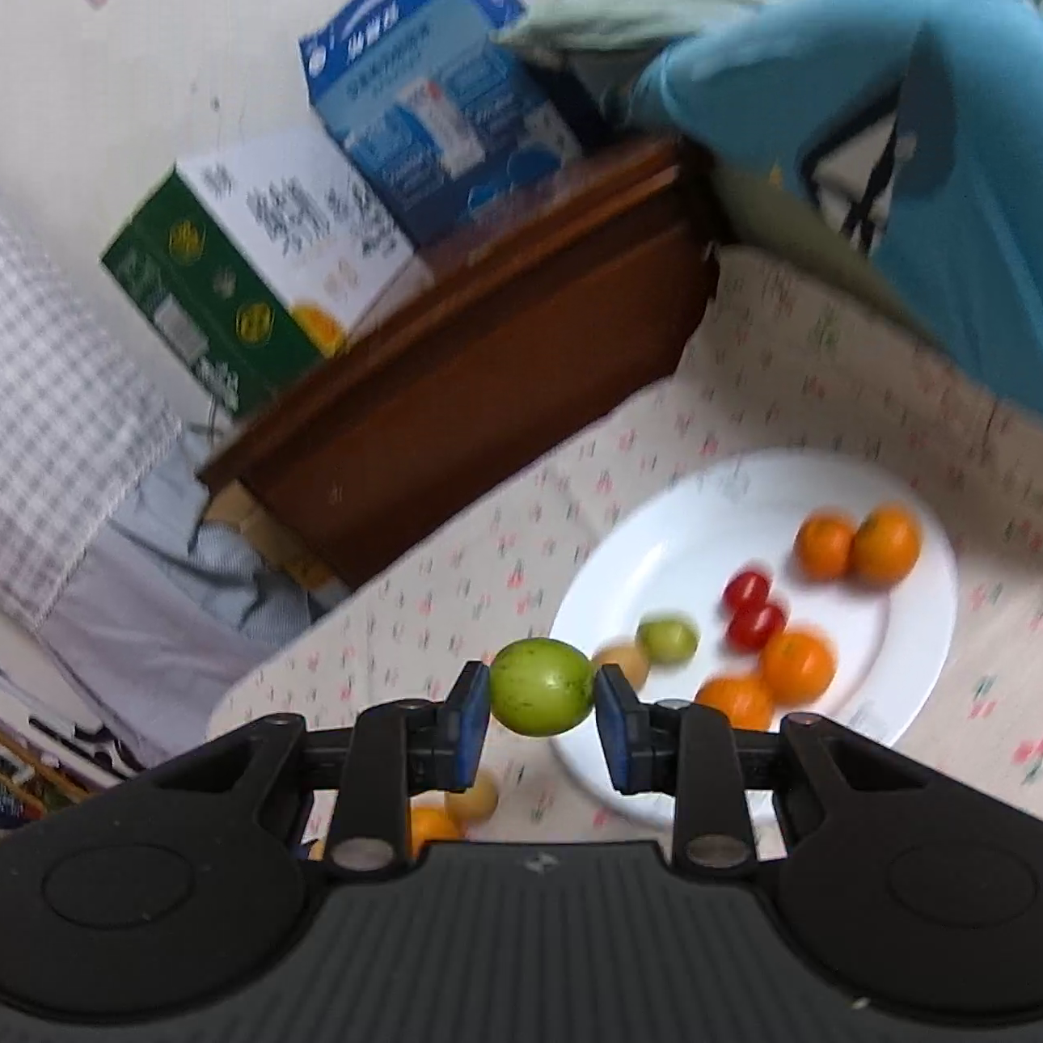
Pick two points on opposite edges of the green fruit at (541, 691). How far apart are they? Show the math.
Real size ≈ 2.5 cm
Edges: (541, 638), (541, 736)
Apparent size = 736 − 638 = 98 px
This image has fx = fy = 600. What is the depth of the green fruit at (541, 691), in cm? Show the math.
Distance from the camera = focal length × real size ÷ apparent size = 600 × 2.5 ÷ 98 = 15.3 cm
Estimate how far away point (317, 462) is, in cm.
48.8
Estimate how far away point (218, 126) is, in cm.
60.6
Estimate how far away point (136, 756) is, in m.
0.777
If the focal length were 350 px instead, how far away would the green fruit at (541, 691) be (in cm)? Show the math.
Distance from the camera = focal length × real size ÷ apparent size = 350 × 2.5 ÷ 98 = 8.9 cm
